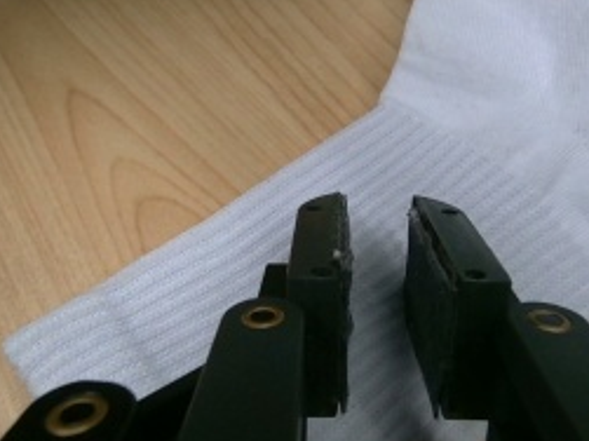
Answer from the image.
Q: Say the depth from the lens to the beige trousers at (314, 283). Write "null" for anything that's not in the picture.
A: null
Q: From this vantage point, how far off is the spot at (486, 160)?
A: The z-distance from the camera to the spot at (486, 160) is 11.5 cm.
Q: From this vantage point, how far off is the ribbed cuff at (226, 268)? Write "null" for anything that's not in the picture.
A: The scene depth at the ribbed cuff at (226, 268) is 12.0 cm.
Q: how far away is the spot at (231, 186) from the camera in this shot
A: In this image, the depth of the spot at (231, 186) is roughly 13.2 cm.
